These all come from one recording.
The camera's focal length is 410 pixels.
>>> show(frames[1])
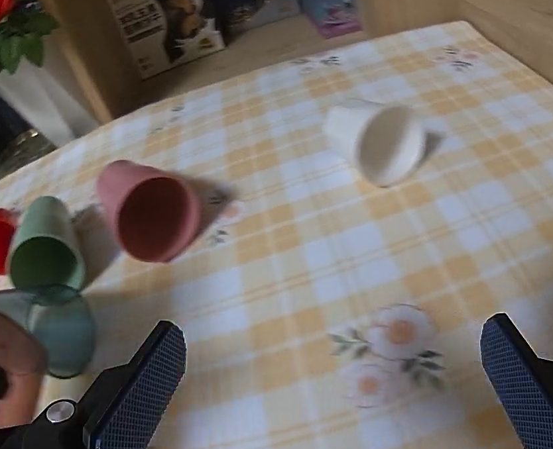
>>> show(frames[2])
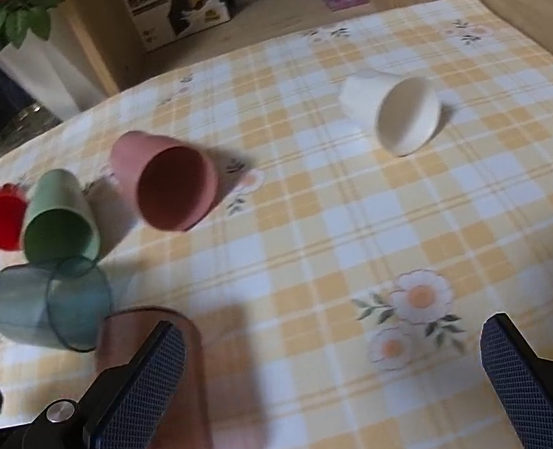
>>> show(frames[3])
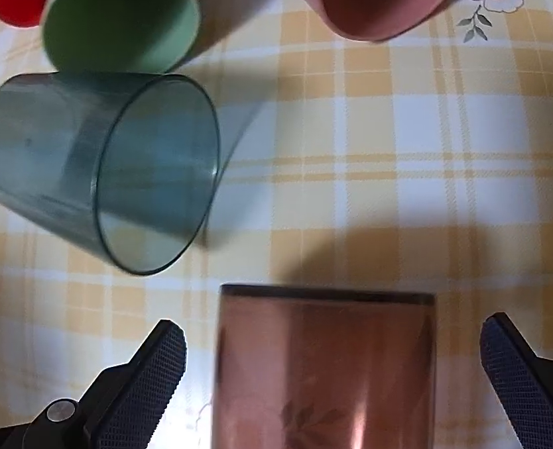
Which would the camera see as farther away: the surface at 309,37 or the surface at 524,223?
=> The surface at 309,37
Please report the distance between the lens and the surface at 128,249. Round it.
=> 13 centimeters
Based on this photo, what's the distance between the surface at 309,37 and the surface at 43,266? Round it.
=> 17 centimeters
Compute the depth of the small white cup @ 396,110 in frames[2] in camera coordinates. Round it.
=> 31 centimeters
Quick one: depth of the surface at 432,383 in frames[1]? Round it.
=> 20 centimeters
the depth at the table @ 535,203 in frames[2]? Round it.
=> 25 centimeters
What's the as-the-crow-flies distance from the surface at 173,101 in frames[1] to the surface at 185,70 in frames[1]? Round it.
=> 17 centimeters
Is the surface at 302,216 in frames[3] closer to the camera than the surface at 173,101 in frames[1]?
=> Yes
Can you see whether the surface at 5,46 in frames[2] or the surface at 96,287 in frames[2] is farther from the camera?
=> The surface at 5,46 in frames[2]
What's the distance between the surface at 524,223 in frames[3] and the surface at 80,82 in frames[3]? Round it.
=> 17 centimeters
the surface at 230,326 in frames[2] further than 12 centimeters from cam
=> Yes
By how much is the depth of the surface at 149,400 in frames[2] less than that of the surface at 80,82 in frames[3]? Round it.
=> 3 centimeters
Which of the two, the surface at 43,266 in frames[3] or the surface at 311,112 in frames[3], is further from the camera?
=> The surface at 43,266 in frames[3]
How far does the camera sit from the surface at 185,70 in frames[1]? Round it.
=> 69 centimeters
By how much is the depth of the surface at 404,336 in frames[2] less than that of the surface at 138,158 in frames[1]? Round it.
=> 24 centimeters
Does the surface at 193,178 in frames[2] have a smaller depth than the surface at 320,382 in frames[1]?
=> No
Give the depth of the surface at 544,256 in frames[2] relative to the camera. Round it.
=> 23 centimeters
